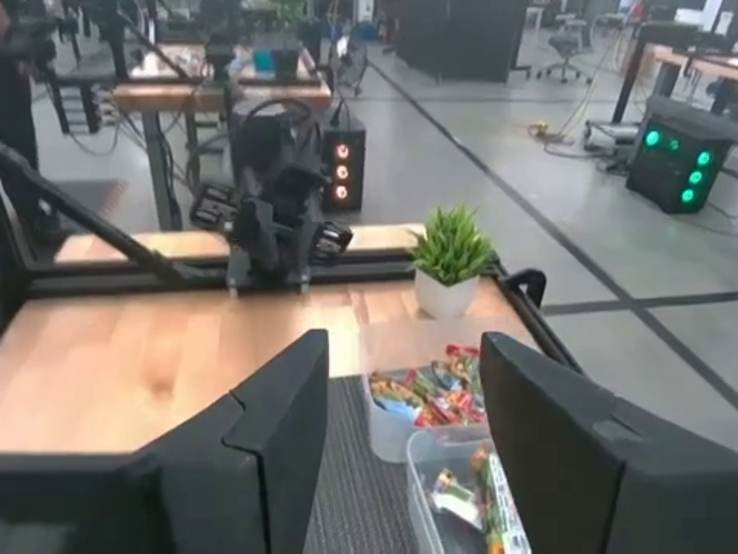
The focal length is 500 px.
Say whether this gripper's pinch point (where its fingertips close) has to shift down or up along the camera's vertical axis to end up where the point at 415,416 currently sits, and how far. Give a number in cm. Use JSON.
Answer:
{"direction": "down", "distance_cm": 12.9}

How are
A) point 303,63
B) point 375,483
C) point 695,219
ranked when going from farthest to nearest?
point 695,219, point 303,63, point 375,483

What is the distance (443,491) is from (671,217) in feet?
10.448

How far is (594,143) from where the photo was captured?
13.249 ft

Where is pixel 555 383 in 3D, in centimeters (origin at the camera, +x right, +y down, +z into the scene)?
(2.9, 1.7, 7.9)

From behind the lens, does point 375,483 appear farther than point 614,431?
Yes

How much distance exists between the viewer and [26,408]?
53.8 centimetres

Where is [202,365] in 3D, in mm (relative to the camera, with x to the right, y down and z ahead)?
(-206, 109, 610)

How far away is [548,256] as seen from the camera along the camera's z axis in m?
2.532

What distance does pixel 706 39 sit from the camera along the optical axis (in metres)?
3.303

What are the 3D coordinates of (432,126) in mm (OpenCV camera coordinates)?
(554, -1307, 4318)

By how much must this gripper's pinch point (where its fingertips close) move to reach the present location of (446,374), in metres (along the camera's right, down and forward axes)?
(0.080, 0.094, 0.464)

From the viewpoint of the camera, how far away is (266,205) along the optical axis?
539 millimetres

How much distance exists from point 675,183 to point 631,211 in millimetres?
322

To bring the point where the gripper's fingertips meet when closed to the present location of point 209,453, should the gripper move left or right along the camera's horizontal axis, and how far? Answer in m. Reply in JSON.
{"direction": "left", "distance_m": 0.027}

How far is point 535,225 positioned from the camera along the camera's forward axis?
2.816 metres

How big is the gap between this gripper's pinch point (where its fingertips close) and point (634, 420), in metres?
0.050

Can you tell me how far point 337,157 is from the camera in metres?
2.631

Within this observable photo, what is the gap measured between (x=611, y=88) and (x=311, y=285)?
5.123 m

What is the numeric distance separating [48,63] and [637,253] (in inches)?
109.58

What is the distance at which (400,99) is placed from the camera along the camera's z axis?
496.8 centimetres

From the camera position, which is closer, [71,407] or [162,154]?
[71,407]

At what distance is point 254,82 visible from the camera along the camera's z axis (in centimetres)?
189.3

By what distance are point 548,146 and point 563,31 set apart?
2074 mm

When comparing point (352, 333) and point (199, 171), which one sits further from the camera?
point (199, 171)

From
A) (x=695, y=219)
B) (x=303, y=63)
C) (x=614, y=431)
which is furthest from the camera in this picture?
(x=695, y=219)

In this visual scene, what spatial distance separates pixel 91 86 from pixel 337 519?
184.4 cm
